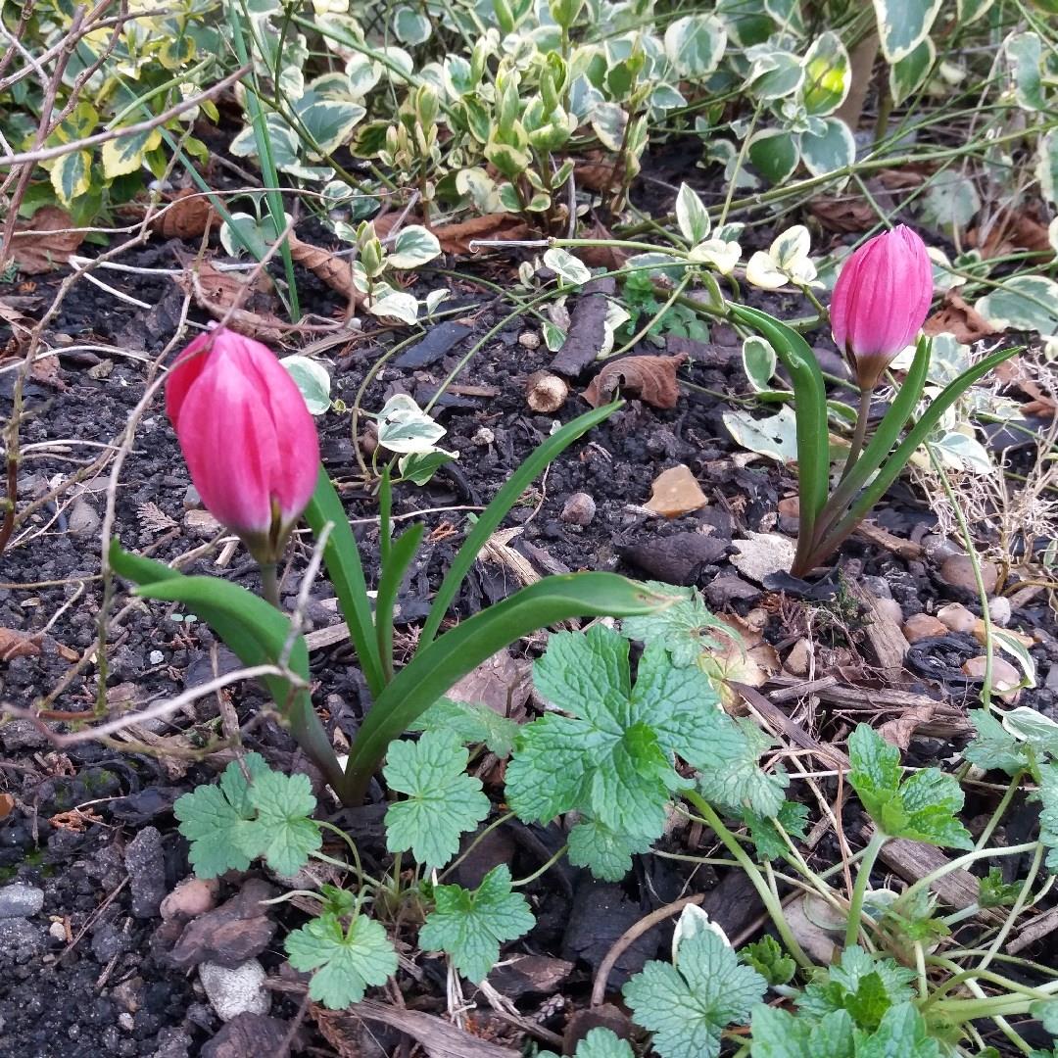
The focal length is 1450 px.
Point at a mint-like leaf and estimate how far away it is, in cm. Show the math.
Position in the image: (432, 796)
Edges: (431, 867), (432, 731)
Size in the image = √((432 - 431)² + (867 - 731)²) = 136 px
Physical size ≈ 3.6 cm
Depth = focal length · physical size / size in the image = 1450 · 3.6 / 136 = 38.4 cm
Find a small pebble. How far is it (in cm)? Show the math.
Position in the image: (235, 988)
Edges: (199, 978), (269, 1000)
Size in the image = √((269 - 199)² + (1000 - 978)²) = 73 px
Physical size ≈ 2.0 cm
Depth = focal length · physical size / size in the image = 1450 · 2.0 / 73 = 39.7 cm
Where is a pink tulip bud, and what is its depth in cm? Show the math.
Position in the image: (243, 437)
Edges: (210, 331), (279, 553)
Size in the image = √((279 - 210)² + (553 - 331)²) = 232 px
Physical size ≈ 5.5 cm
Depth = focal length · physical size / size in the image = 1450 · 5.5 / 232 = 34.4 cm
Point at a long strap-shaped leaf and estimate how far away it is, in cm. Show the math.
Position in the image: (483, 647)
Edges: (349, 751), (612, 573)
Size in the image = √((612 - 349)² + (751 - 573)²) = 318 px
Physical size ≈ 8.0 cm
Depth = focal length · physical size / size in the image = 1450 · 8.0 / 318 = 36.5 cm
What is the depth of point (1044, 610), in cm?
54.9
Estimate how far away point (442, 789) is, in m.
0.385
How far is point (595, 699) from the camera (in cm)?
40.1
